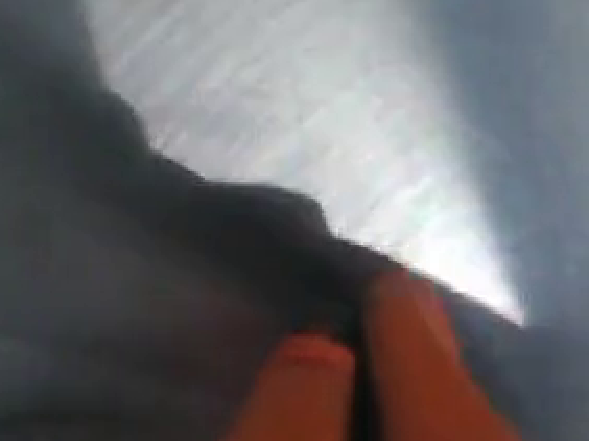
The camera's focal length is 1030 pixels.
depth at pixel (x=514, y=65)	12.6cm
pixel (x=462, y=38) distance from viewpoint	12.5cm
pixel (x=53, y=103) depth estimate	12.4cm
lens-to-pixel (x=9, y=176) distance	12.5cm
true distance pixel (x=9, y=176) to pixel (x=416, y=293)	5.0cm
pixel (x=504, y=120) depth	12.6cm
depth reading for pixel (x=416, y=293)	12.0cm
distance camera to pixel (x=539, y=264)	12.8cm
